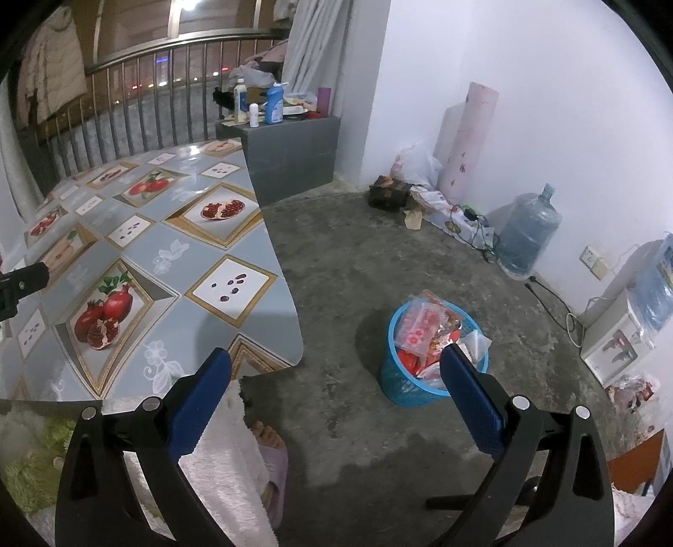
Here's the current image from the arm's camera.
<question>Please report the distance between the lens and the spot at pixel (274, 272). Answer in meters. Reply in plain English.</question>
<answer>Roughly 0.251m from the viewpoint.</answer>
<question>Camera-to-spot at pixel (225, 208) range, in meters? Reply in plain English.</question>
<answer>The spot at pixel (225, 208) sits about 0.326m away.</answer>
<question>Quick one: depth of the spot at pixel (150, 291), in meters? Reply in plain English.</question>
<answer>0.212m or so.</answer>
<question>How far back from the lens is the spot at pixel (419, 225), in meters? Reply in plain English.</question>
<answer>Its depth is about 1.236m.</answer>
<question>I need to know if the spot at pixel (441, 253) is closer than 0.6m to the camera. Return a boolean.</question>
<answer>false</answer>
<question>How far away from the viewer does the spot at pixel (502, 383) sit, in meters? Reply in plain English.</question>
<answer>The camera is 0.679m from the spot at pixel (502, 383).</answer>
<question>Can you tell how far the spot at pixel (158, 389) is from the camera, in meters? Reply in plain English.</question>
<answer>0.156m from the camera.</answer>
